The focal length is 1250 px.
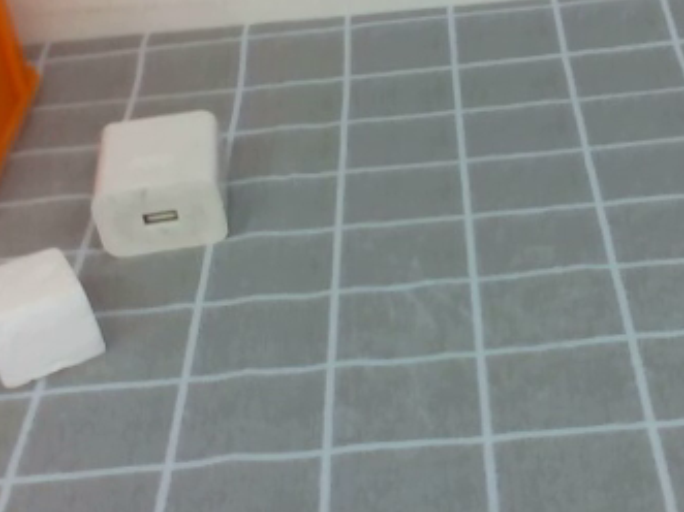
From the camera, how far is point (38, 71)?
0.63m

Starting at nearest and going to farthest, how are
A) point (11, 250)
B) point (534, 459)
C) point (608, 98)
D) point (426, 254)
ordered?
1. point (534, 459)
2. point (426, 254)
3. point (11, 250)
4. point (608, 98)

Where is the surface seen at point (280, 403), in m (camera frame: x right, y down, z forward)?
(-0.020, 0.048, 0.409)

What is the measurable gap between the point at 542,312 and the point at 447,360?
0.04m

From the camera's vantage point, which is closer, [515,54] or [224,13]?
[515,54]

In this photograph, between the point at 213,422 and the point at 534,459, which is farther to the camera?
the point at 213,422

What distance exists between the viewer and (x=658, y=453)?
37.1 centimetres

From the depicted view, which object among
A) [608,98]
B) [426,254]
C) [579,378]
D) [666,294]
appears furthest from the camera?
[608,98]

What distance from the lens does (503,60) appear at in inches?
23.36

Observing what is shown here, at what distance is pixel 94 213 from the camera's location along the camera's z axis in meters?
0.48

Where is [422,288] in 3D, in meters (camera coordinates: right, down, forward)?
(0.029, 0.012, 0.454)

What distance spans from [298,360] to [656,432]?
12.3 cm

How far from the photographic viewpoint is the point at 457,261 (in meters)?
0.47

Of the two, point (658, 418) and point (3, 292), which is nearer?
point (658, 418)

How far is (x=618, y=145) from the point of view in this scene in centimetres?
52.0

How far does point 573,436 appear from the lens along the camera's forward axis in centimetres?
38.1

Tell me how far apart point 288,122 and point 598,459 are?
0.25m

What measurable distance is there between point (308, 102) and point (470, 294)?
0.17 metres

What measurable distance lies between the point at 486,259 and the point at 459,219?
30mm

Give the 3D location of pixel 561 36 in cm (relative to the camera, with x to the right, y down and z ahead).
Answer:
(10.5, -10.6, 60.6)

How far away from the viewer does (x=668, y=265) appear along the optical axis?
1.467 feet

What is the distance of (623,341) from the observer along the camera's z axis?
416mm

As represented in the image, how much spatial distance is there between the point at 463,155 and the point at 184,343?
0.15 m
